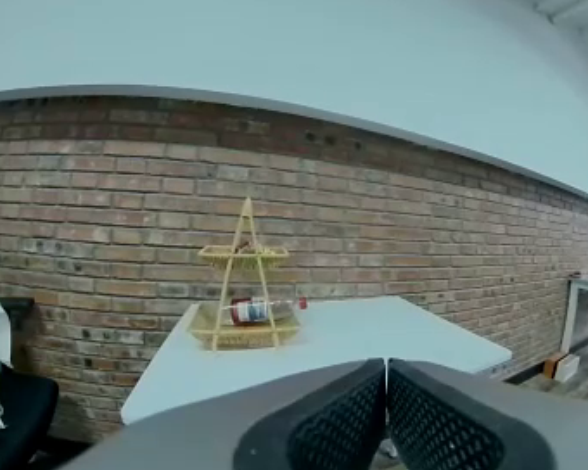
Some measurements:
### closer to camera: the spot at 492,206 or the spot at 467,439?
The spot at 467,439 is nearer.

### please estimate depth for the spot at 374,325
Around 725 millimetres.

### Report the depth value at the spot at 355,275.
Roughly 1012 millimetres from the viewpoint.

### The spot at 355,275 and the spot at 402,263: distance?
I get 219 millimetres.

